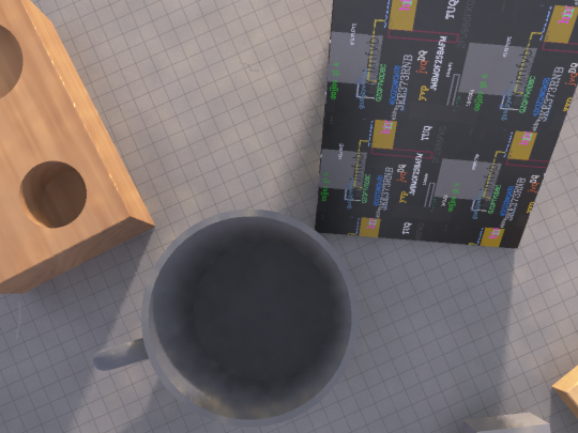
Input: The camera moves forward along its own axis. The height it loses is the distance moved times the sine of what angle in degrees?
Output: 85
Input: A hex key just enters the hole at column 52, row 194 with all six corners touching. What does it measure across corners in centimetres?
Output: 3.3
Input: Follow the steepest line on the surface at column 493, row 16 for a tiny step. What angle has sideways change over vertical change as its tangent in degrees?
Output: 39
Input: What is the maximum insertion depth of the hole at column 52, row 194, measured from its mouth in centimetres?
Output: 3.3
